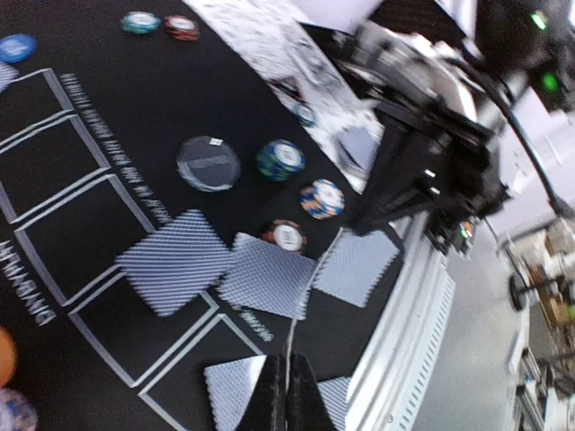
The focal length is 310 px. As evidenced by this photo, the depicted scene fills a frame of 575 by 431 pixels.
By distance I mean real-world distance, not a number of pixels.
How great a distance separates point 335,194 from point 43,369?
13.13 inches

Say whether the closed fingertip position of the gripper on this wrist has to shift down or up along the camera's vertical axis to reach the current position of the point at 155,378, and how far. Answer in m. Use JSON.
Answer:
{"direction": "down", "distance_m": 0.072}

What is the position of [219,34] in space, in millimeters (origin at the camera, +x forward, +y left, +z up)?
(402, 98, 267)

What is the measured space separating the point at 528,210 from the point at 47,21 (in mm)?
1001

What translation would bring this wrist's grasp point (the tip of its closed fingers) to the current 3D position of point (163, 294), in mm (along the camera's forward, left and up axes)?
(126, 94, -12)

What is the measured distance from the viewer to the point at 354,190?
0.41m

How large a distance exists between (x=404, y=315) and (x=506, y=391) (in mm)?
414

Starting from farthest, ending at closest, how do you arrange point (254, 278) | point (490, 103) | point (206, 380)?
point (254, 278) > point (206, 380) > point (490, 103)

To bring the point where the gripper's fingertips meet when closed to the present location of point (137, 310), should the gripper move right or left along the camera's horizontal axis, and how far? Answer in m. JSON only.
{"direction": "left", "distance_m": 0.112}

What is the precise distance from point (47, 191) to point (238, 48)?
1.110ft

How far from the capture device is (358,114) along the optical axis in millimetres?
515

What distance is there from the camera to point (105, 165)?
23.6 cm

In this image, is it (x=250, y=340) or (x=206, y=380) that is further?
(x=250, y=340)

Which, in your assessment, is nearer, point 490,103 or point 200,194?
point 490,103

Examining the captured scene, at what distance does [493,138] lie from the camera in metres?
0.15

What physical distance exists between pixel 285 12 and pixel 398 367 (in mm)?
677

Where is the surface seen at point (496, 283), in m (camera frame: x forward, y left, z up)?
(0.593, -0.500, -0.169)

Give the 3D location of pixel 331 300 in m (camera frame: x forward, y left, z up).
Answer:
(0.310, -0.048, -0.093)

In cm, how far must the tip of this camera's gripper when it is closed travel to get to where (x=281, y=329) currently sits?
18.1

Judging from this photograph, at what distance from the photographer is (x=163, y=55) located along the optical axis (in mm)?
325

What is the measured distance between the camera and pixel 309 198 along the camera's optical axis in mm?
342

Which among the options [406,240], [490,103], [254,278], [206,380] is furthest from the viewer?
[406,240]

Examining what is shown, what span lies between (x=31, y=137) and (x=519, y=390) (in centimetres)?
94.7

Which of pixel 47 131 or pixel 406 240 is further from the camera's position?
pixel 406 240

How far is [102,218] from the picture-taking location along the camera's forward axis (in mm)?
218

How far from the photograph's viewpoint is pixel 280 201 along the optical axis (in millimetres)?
329

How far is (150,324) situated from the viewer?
0.678 feet
